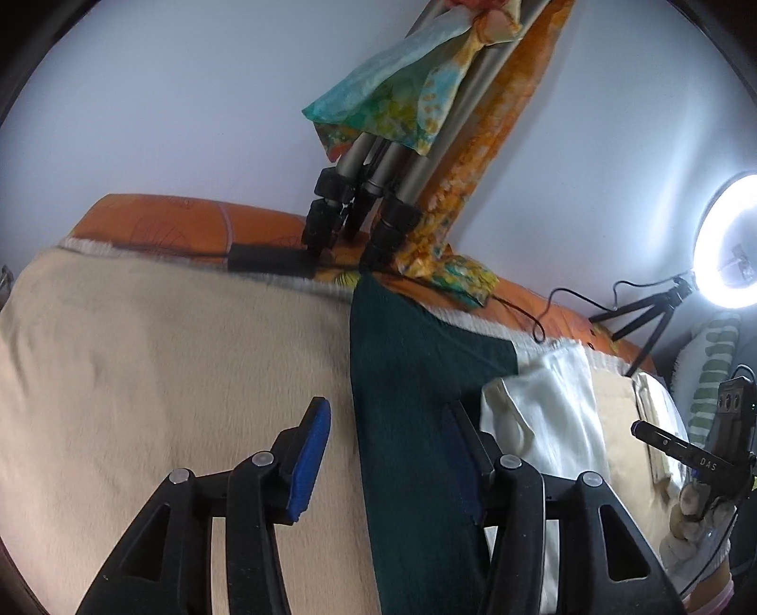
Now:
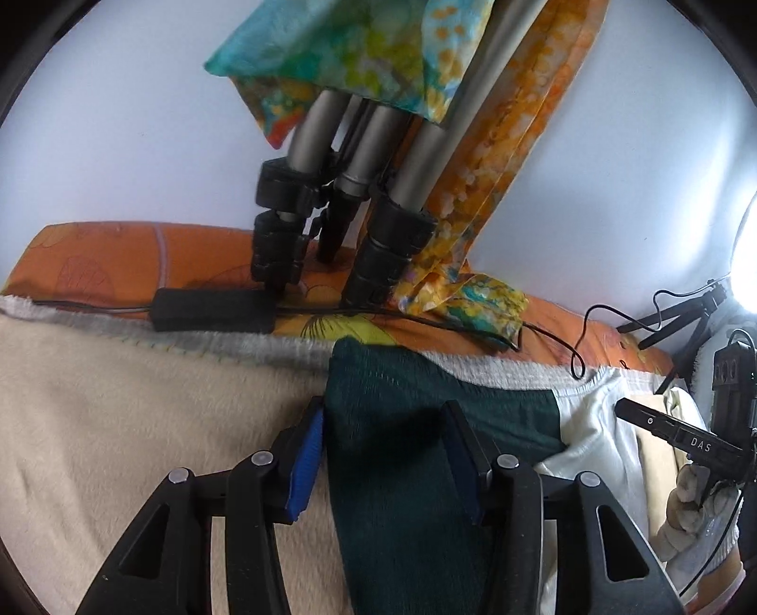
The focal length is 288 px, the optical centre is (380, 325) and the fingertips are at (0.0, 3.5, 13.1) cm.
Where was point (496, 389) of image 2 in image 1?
[465, 330]
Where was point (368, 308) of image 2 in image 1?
[378, 269]
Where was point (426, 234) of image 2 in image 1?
[417, 219]
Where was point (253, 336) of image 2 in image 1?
[301, 279]
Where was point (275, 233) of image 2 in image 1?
[324, 212]
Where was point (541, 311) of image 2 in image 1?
[510, 290]
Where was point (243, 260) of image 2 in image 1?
[291, 232]
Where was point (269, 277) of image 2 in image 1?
[312, 243]
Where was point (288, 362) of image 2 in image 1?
[325, 294]
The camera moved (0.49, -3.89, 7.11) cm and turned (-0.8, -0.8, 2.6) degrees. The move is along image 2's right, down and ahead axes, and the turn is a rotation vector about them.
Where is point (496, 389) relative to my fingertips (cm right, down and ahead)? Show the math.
Match in image 1: (465, 330)
Lens distortion: too large to triangulate
Depth by eye ≈ 15.5 cm
Right of the camera ≈ 6.7 cm
Down from the camera ≈ 3.7 cm
From the fingertips = (right, down, depth) - fingertips = (6.7, 3.7, 15.5) - (0.0, 3.5, 13.1) = (6.7, 0.2, 2.4) cm
Would closing now pinch that exact spot? no
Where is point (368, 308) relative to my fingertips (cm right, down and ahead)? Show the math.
Match in image 1: (378, 269)
Lens distortion: small
Corrected for the turn = (378, 269) rotated by (0.8, 0.8, -2.6) degrees = (379, 265)
Shift in y = 265 - 308 = -43 px
Pixels from centre = 265 - 325 = -60 px
Depth = (focal length * move down - pixels from centre * move ahead) / shift = (288 * (-3.89) - (-60) * 7.11) / (-43) = (-1120.32 - (-426.6)) / (-43) = -693.72 / (-43) = 16.1 cm
Right of the camera = (x - centre x) * depth / focal length = (368 - 380) * 16.1 / 288 = -0.7 cm
Down from the camera = (y - centre y) * depth / focal length = (308 - 325) * 16.1 / 288 = -1.0 cm
From the fingertips = (right, down, depth) - fingertips = (-0.7, -1.0, 16.1) - (0.0, 3.5, 13.1) = (-0.7, -4.5, 3.0) cm
Would closing now pinch that exact spot? no
